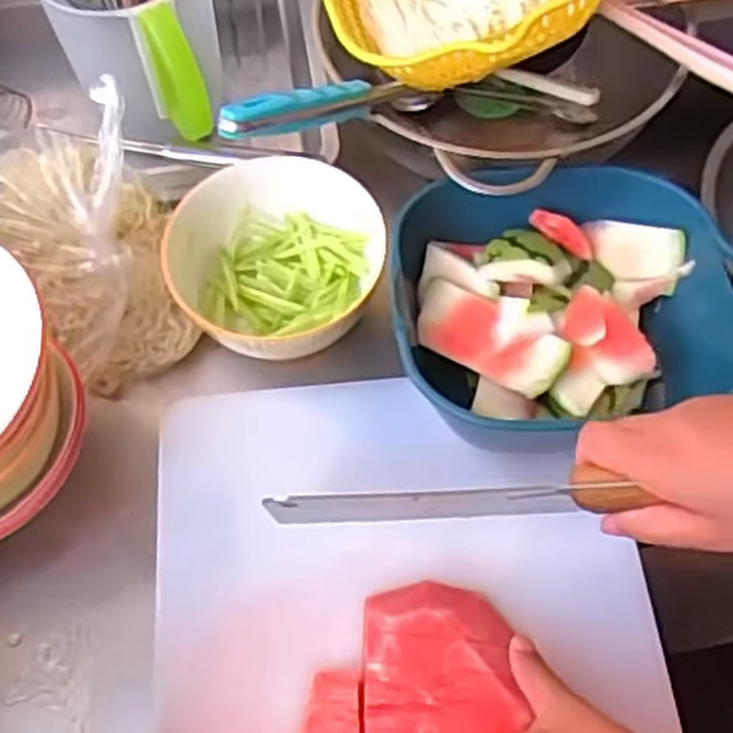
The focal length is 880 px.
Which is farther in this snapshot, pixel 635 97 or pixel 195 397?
pixel 635 97

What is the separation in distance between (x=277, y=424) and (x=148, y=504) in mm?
98

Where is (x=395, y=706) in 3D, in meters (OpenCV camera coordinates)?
(0.015, 0.185, 0.481)

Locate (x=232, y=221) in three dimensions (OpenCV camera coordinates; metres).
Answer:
(-0.097, -0.105, 0.636)

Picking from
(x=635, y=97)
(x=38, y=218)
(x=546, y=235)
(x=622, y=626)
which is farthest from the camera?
(x=635, y=97)

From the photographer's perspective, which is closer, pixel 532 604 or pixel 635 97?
pixel 532 604

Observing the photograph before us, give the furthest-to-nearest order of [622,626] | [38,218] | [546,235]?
[546,235], [38,218], [622,626]

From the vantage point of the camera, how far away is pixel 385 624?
49.8 centimetres

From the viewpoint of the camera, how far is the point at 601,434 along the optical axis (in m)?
0.434

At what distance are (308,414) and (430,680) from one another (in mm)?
191

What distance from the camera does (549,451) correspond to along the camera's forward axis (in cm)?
55.0

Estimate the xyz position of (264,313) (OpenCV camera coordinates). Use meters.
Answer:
(-0.071, -0.037, 0.608)

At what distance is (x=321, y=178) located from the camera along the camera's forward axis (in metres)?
0.613

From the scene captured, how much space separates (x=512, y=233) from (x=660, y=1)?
0.687 ft

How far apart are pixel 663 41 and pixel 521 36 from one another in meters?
0.136

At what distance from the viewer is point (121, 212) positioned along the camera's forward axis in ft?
1.958

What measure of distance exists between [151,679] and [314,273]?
281 mm

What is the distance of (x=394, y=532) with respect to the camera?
0.549m

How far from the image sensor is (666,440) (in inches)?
16.22

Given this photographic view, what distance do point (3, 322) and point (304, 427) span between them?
0.658ft

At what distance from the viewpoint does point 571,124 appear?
71.6 cm

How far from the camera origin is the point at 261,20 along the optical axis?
2.864ft

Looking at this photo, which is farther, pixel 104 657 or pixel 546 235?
pixel 546 235
